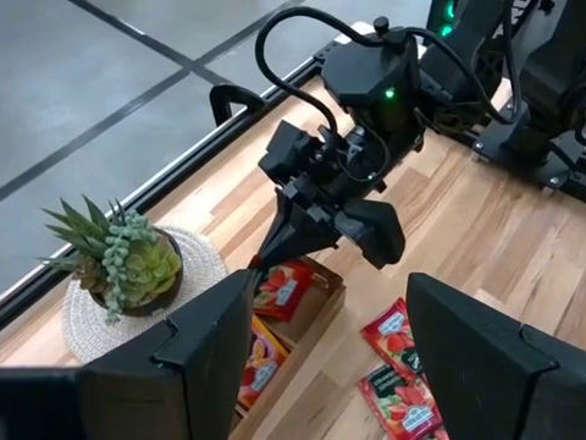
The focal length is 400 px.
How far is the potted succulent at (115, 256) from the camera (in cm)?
40.3
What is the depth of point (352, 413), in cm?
39.8
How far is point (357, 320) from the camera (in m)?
0.452
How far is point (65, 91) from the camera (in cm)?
206.7
